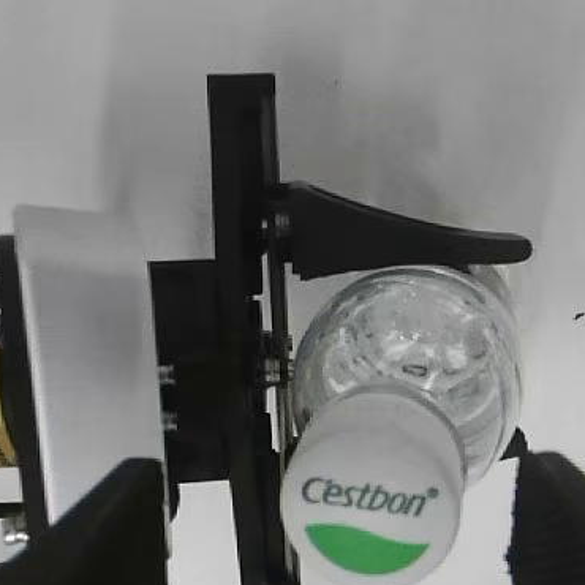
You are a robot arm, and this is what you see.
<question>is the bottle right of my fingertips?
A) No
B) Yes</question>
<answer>B)</answer>
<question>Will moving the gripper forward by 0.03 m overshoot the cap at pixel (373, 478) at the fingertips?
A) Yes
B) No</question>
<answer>A)</answer>
